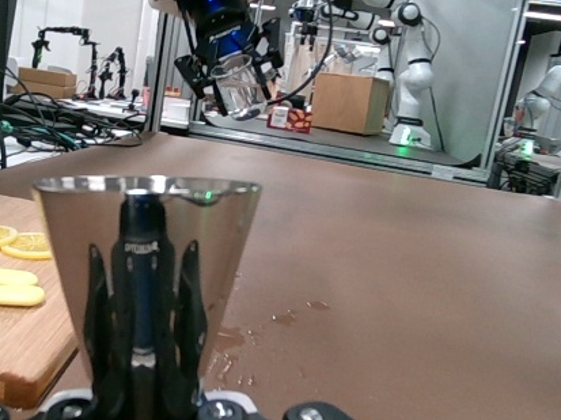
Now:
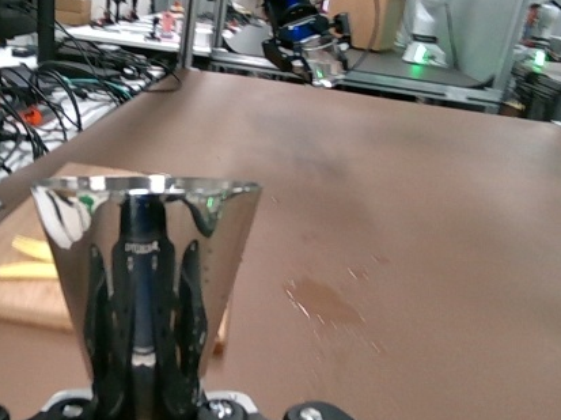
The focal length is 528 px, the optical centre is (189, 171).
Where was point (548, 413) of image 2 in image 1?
out of view
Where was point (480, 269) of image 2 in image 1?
[450, 326]
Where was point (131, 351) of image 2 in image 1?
moved
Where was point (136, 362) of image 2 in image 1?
moved
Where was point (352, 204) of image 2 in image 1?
[299, 252]
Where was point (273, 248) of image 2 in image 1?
hidden
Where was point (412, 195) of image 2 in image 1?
[376, 247]
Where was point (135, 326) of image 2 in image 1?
moved
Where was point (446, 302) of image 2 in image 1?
[399, 361]
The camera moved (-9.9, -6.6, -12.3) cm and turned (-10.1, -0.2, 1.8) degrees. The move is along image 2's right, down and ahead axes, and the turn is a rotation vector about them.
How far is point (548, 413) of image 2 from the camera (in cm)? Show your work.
Same point in image 1: out of view, so can't triangulate
Depth ~ 38.9 cm
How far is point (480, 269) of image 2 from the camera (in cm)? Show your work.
Same point in image 1: (450, 326)
Lens distortion: small
Corrected for the turn = (450, 326) rotated by (10.1, 0.2, -1.8) degrees = (447, 221)
Disparity in y = 221 - 269 = -48 px
Pixels from centre = 221 - 171 = 50 px
Depth = (focal length * move down - pixels from centre * move ahead) / disparity = (528 * (-6.6) - 50 * (-12.3)) / (-48) = (-3484.8 - (-615)) / (-48) = -2869.8 / (-48) = 59.8 cm
